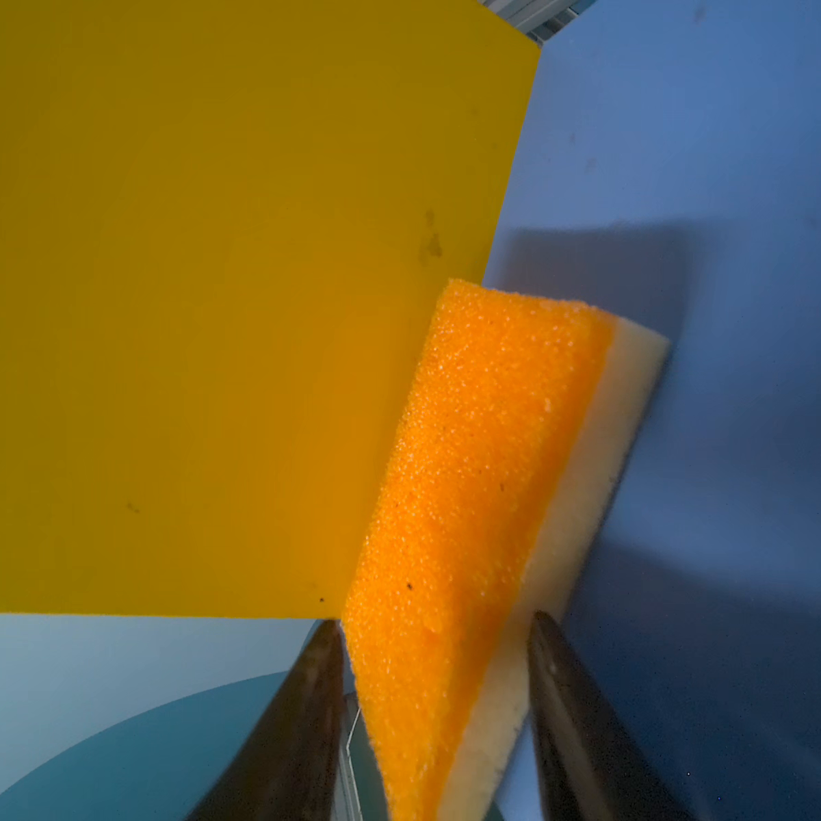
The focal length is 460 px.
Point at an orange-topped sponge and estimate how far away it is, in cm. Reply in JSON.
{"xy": [533, 380], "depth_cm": 9.9}
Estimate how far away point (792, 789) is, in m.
0.062
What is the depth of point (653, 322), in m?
0.099
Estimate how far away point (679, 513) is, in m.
0.084
